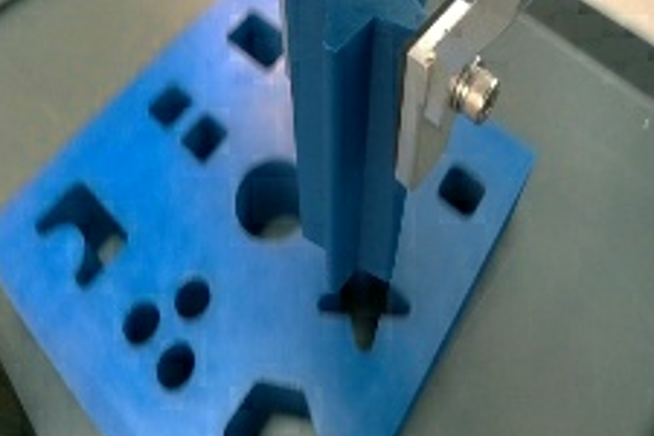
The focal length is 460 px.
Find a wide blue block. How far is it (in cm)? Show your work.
Position in the image: (143, 260)
Endpoints: (57, 159), (418, 393)
Span in the image = √((418 - 57)² + (393 - 159)²) = 430 px
Physical span ≈ 23.2 cm
Distance from the camera = focal length × physical span / span in the image = 460 × 23.2 / 430 = 24.8 cm
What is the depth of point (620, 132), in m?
0.331
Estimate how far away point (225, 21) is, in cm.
32.0
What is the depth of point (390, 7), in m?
0.120
